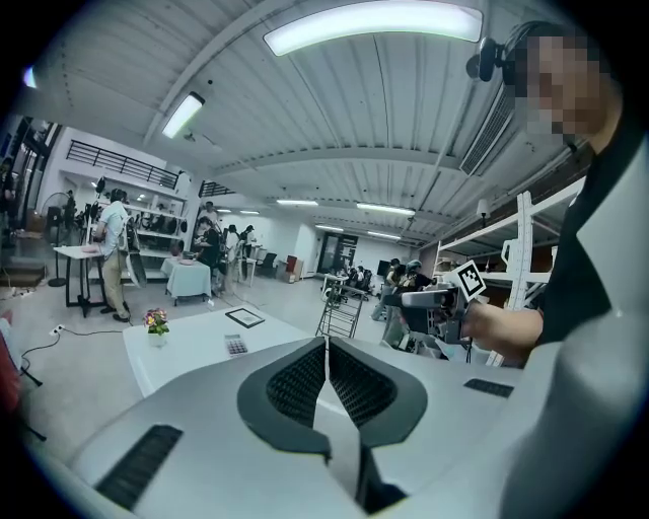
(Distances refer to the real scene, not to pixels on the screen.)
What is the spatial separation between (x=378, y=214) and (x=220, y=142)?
428.1 cm

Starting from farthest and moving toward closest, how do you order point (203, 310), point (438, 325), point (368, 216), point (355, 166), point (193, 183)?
point (368, 216) → point (193, 183) → point (355, 166) → point (203, 310) → point (438, 325)

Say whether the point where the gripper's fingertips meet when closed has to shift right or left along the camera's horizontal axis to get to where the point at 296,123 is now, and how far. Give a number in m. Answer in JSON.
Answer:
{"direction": "left", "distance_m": 0.375}

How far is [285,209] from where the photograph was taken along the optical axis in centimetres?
486.7

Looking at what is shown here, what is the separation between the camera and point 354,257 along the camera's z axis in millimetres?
5024

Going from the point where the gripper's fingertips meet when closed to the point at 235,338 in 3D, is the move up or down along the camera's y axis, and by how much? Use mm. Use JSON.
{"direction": "down", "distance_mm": 324}

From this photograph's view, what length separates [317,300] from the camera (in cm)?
420.8

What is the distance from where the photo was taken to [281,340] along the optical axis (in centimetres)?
75.2

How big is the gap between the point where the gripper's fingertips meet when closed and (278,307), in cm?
329.7

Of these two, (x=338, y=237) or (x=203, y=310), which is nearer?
(x=203, y=310)

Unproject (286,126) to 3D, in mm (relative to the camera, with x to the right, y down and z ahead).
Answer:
(-525, -1883, 1699)

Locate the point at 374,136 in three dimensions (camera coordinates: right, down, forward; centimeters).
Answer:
(66.0, -163.0, 162.3)

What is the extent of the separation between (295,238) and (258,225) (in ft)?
5.465

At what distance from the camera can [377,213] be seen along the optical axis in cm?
427.5

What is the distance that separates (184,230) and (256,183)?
2351 mm

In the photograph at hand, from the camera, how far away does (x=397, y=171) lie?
223.8 centimetres

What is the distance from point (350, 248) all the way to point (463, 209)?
10.718 ft

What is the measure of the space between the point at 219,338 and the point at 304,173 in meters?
3.322

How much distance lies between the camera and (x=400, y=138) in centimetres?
151.6

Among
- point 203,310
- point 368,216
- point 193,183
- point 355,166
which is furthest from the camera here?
point 368,216

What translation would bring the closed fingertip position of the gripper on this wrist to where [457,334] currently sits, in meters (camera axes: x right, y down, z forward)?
(0.254, 0.090, 0.117)

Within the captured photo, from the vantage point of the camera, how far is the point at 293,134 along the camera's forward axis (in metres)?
1.861

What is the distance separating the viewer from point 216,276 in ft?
11.557

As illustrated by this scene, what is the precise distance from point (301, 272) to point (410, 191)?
394.1 centimetres

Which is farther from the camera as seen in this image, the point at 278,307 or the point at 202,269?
the point at 278,307

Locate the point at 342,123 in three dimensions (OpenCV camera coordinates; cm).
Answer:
(22.5, -171.9, 152.2)

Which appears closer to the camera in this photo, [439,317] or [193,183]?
[439,317]
